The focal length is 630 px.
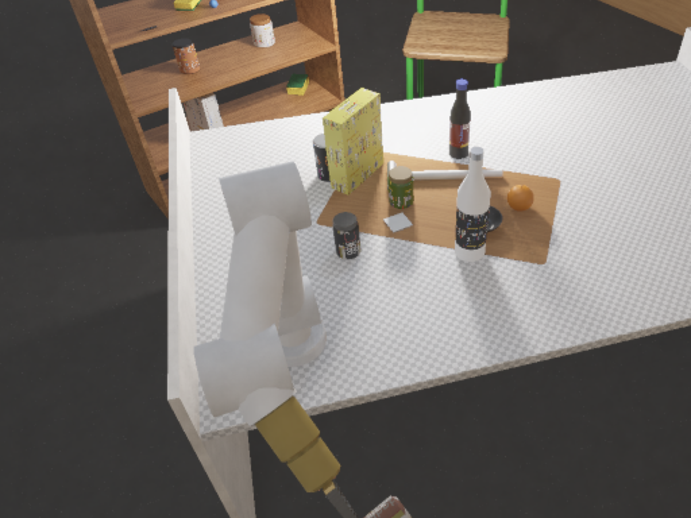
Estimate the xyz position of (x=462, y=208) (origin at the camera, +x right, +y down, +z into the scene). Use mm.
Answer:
(267, -116, 1415)

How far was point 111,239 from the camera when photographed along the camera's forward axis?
262.3 cm

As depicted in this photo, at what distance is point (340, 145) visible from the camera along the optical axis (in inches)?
64.22

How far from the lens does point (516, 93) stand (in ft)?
6.762

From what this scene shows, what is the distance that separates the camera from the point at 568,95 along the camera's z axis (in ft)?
6.670

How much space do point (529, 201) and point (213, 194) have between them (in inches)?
33.86

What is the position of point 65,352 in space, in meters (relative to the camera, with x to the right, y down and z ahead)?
(-0.925, 0.315, 2.222)

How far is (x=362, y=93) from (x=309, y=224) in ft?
2.618

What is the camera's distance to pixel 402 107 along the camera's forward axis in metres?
2.048

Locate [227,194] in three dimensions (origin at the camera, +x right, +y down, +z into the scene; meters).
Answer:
(-0.169, -0.093, 0.943)

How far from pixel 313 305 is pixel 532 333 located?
0.484m

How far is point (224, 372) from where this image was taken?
0.871 metres

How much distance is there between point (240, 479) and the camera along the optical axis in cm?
161.9

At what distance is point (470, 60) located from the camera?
8.443ft

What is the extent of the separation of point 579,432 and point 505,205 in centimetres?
73.4

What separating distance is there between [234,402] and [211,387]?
4.0cm

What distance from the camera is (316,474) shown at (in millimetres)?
882
